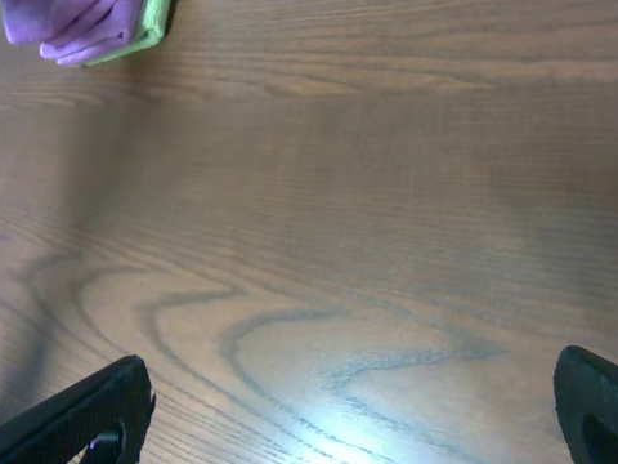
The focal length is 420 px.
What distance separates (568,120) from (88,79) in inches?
21.90

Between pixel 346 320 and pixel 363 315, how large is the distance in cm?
1.3

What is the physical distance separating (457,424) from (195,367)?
20.4 cm

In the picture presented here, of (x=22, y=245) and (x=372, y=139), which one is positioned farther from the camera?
(x=22, y=245)

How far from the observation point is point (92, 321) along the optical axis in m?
0.41

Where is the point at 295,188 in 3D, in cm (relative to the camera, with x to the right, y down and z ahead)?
(-1.0, -3.5, 34.4)

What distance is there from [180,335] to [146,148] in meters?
0.21

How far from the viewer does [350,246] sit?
30.4cm

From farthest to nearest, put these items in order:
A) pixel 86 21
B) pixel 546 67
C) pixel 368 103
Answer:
pixel 86 21 → pixel 368 103 → pixel 546 67

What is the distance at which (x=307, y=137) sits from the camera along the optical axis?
354 millimetres

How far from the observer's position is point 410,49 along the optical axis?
0.33 metres

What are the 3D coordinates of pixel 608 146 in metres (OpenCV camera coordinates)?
(0.183, -0.052, 0.239)

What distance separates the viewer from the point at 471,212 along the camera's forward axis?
26.9 centimetres

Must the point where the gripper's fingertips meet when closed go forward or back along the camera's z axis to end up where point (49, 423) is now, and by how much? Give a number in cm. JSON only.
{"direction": "back", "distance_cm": 2.2}

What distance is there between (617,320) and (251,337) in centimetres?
23.9

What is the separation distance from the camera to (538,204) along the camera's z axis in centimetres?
25.0

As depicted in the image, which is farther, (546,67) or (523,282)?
(546,67)

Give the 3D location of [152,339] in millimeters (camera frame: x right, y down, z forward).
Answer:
(-133, 92, 368)

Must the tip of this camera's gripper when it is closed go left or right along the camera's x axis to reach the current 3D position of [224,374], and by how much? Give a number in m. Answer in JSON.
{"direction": "left", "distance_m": 0.071}

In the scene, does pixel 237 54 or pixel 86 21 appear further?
pixel 86 21

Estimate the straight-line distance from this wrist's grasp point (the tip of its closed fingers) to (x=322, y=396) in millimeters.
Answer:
201

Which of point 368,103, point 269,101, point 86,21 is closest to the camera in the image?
point 368,103

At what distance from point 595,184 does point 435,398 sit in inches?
6.33

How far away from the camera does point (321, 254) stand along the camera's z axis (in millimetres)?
314

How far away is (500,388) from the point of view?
0.23m

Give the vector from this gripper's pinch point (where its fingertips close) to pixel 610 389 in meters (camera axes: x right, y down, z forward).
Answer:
(0.046, -0.006, -0.025)

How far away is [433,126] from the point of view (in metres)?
0.30
